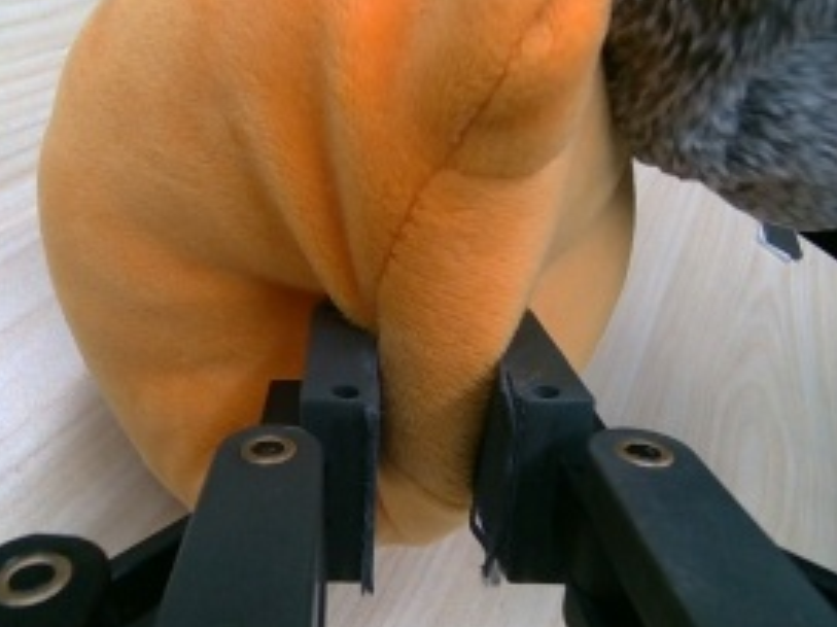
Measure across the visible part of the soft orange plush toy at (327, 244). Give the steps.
True size ≈ 10.0 cm
Edge pixels: (44, 244), (628, 244)
Apparent size = 628 - 44 = 584 px
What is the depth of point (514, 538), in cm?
8.0
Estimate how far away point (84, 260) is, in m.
0.096
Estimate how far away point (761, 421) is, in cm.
25.2
